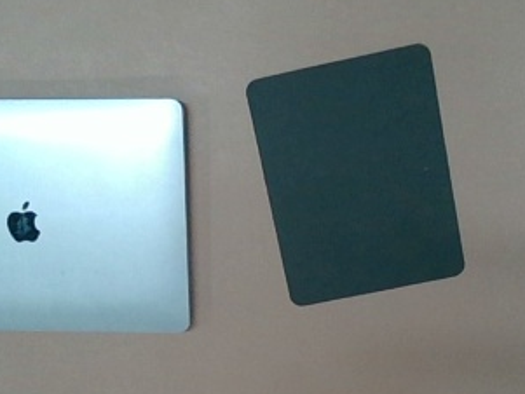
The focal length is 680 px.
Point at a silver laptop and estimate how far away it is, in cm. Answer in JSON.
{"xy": [20, 213], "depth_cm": 61.4}
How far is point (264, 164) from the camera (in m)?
0.607
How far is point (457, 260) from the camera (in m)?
0.622
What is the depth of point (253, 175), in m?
0.609
